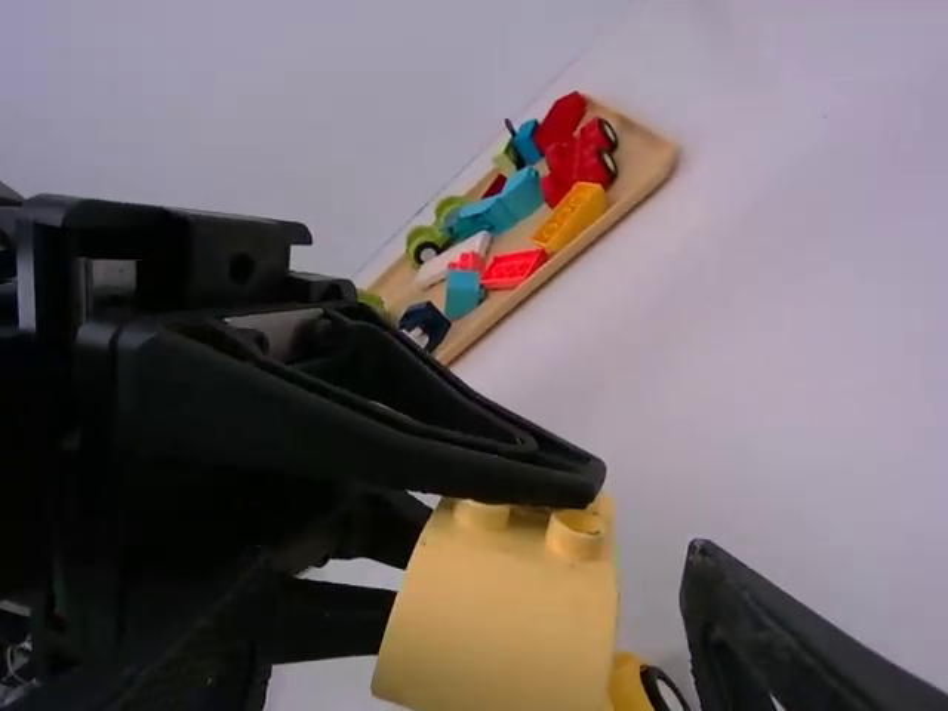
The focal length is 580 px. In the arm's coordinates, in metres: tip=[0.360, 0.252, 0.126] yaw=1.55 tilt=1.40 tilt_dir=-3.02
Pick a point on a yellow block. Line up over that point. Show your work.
Yellow block: pixel (504, 613)
Where the gripper would land: (480, 575)
Gap right in the picture ≈ 0.007 m
Gap up in the picture ≈ -0.010 m
Picture right, in the arm's axes = (cos(yaw), sin(yaw)) = (cos(1.55), sin(1.55)) = (0.021, 1.000)
Picture up, in the arm's axes = (-sin(yaw), cos(yaw)) = (-1.000, 0.021)
Move = gap right × picture right + gap up × picture up = 0.007 × (0.021, 1.000) + (-0.010) × (-1.000, 0.021) = (0.010, 0.007) m
Goal = tip + move = (0.360, 0.252) + (0.010, 0.007) = (0.370, 0.259) m
Length of the move = √(0.010² + 0.007²) = 0.012 m
Lined up before moving (within 0.02 m)? 0.012 < 0.02, so yes
